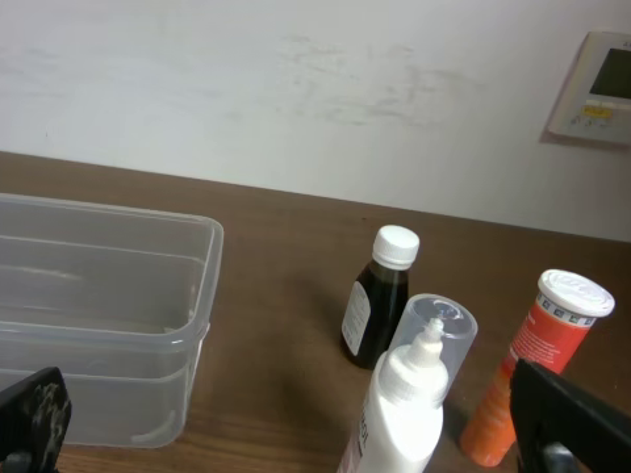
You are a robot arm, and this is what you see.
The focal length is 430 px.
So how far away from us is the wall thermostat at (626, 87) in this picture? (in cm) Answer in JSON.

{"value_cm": 55.6}

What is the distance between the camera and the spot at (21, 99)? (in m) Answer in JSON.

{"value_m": 0.551}

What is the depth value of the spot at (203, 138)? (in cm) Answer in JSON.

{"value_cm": 58.6}

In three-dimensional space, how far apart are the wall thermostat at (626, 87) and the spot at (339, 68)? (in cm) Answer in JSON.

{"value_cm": 34.8}

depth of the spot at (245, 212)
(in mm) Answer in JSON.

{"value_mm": 543}

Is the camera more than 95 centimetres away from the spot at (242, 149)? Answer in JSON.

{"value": false}

